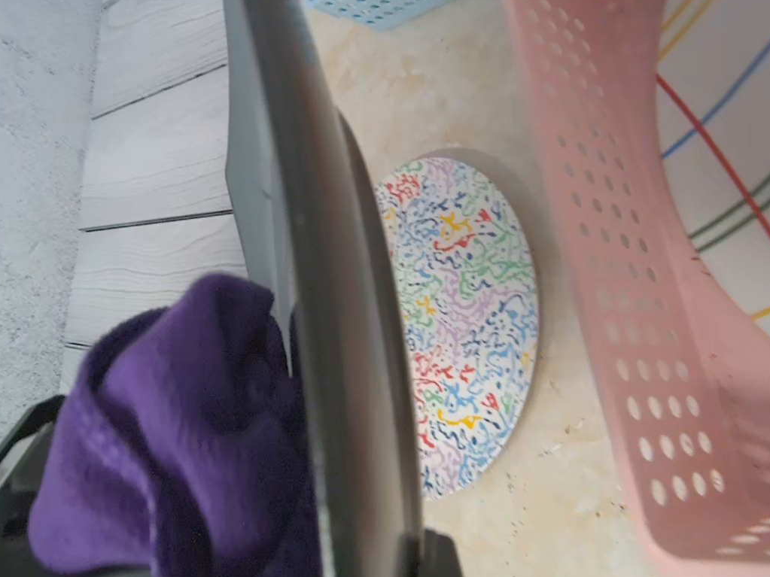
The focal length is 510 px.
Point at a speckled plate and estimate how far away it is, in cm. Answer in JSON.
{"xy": [464, 317], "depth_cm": 36.3}
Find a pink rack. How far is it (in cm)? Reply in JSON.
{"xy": [620, 255], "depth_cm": 23.3}
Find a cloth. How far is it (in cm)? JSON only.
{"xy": [175, 426], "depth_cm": 8.7}
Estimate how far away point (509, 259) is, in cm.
33.6
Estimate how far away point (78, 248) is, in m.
0.580
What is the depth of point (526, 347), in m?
0.315
